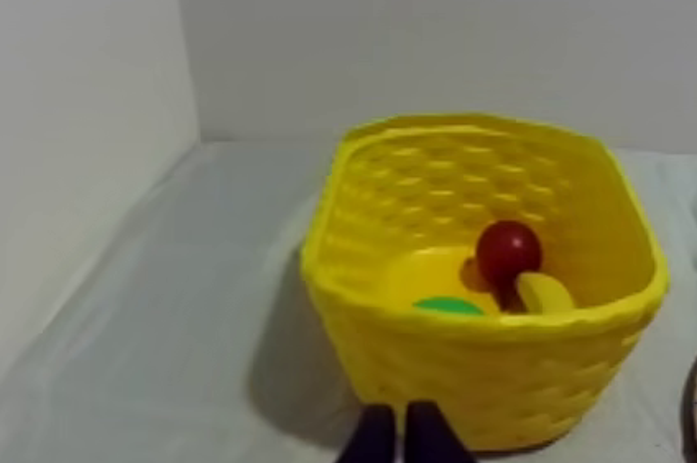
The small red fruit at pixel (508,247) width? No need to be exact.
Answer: ~49 millimetres
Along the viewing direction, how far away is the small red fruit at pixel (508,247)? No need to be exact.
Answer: ~461 millimetres
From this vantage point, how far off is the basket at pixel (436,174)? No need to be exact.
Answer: ~496 millimetres
